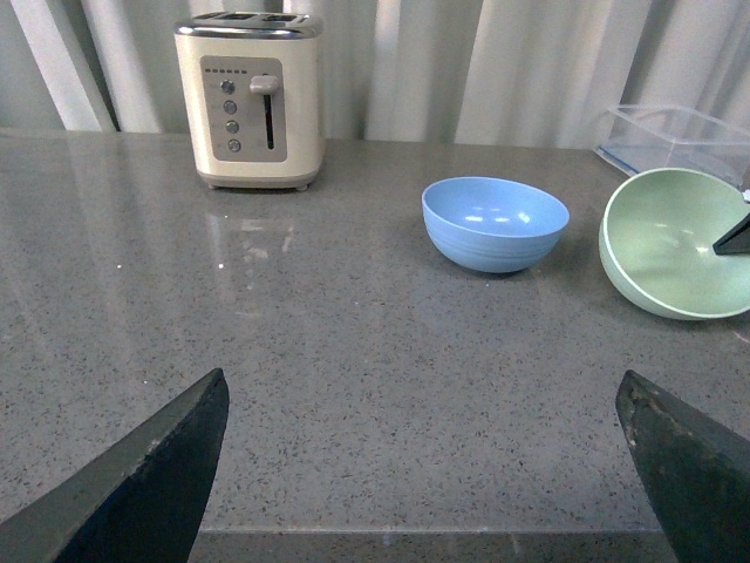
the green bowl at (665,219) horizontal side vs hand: Right.
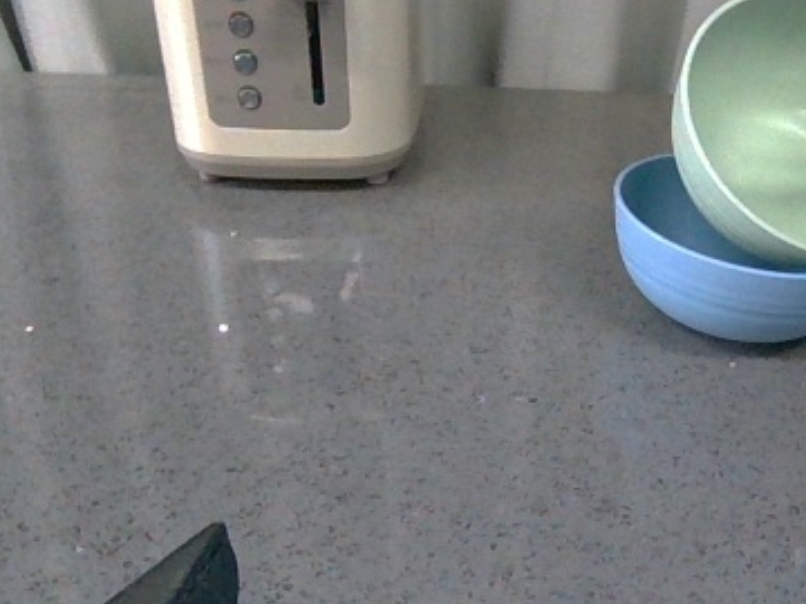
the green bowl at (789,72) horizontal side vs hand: Right.
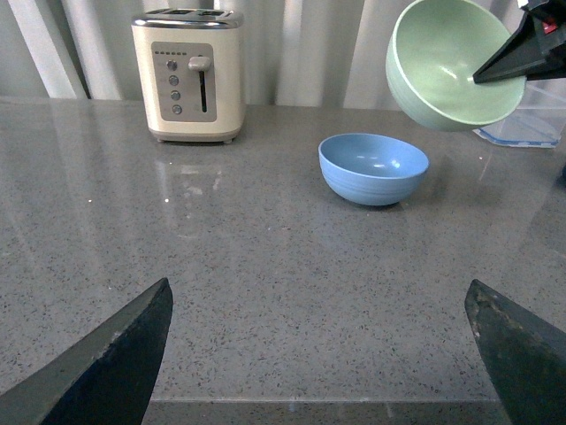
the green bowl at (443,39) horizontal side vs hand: Right.
